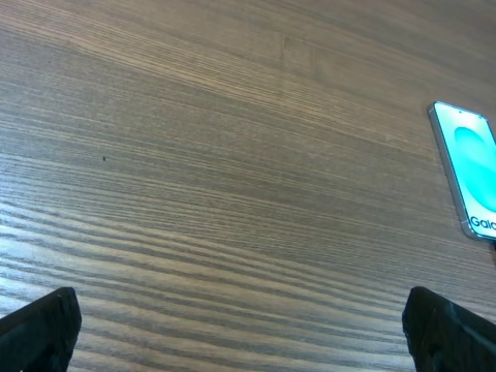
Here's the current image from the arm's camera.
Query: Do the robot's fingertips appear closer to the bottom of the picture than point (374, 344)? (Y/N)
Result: N.
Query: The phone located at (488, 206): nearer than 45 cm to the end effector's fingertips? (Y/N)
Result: Y.
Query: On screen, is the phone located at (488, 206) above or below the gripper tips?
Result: Above.
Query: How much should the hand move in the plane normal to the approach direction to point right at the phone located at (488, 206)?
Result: Right: 20.7 cm; down: 6.7 cm.
